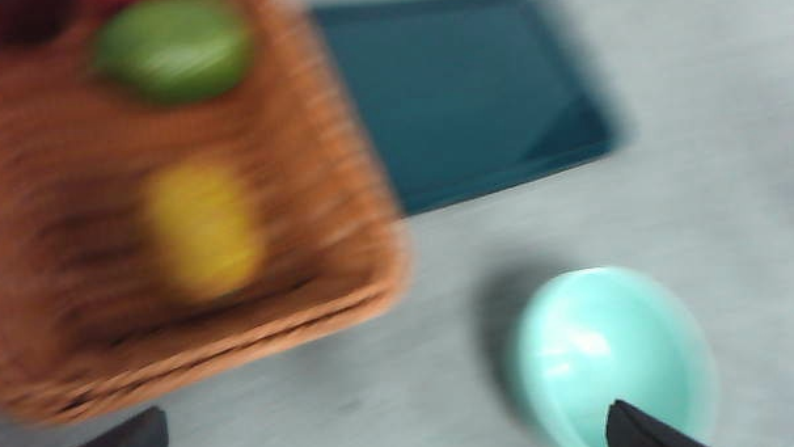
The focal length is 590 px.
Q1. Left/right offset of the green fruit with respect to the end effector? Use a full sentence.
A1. To line the gripper up with the green fruit, it needs to move 4.2 inches to the left.

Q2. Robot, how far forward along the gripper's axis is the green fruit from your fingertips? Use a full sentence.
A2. Moving straight along its axis, the tool tip reaches the level of the green fruit after 8.7 inches.

